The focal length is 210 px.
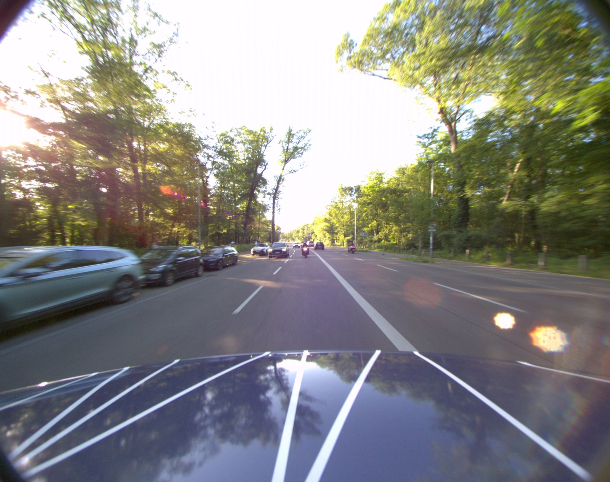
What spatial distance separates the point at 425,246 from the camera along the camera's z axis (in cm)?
2944

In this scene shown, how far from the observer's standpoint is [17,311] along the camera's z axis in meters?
3.74

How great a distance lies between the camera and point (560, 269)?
10609 mm

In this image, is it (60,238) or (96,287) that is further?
(60,238)

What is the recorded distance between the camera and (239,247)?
3303 centimetres

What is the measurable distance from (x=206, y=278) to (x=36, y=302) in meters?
7.07

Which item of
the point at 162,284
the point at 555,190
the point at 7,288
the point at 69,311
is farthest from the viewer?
the point at 555,190

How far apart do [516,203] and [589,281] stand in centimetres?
901

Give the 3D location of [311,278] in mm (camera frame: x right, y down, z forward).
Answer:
(217, 1573, 9540)

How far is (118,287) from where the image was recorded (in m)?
5.73

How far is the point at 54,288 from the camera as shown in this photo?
4.32m

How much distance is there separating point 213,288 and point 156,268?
215 cm

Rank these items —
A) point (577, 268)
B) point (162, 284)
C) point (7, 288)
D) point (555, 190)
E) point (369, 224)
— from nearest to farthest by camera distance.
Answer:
point (7, 288)
point (162, 284)
point (577, 268)
point (555, 190)
point (369, 224)

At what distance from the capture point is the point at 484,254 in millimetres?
15499

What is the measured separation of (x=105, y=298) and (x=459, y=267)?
634 inches

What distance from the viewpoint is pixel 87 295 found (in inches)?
195

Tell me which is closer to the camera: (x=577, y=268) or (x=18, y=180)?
(x=577, y=268)

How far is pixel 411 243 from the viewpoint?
3210 cm

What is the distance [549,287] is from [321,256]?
1695cm

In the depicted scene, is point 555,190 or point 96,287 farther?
point 555,190

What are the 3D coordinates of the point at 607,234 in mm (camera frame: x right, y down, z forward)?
(17057, -486, 12147)

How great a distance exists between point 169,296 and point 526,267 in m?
17.3

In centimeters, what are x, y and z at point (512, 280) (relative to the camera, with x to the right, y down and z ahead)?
(818, 147, 848)
